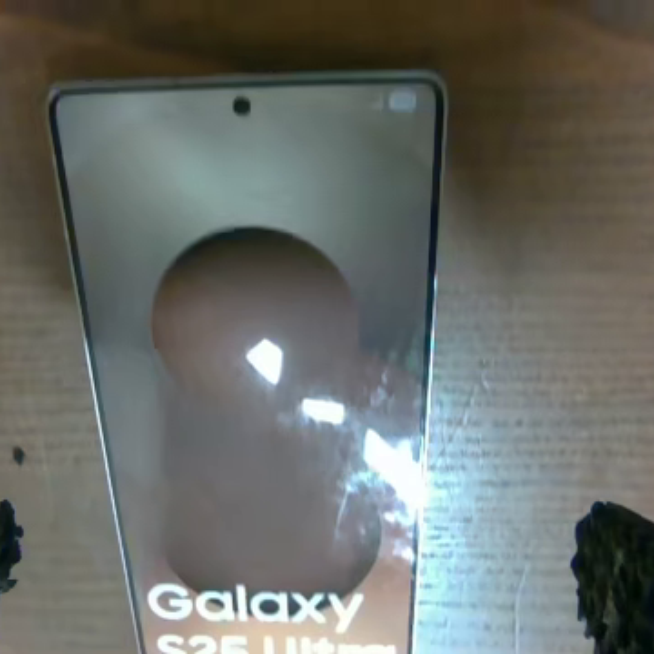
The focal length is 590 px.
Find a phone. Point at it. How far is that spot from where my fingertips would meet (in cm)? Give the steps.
Where the fingertips would meet: pixel (291, 536), depth ≈ 9.5 cm
Phone: pixel (249, 184), depth ≈ 11.6 cm
Ahead = object depth - fingertip depth = 11.6 - 9.5 = 2.1 cm
Right of the fingertips ≈ -0.8 cm
Down from the fingertips ≈ -6.2 cm
Total distance = √(ahead² + right² + down²) = √(2.1² + (-0.8)² + (-6.2)²) = 6.6 cm
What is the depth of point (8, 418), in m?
0.147
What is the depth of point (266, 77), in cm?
10.9
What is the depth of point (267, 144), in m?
0.113
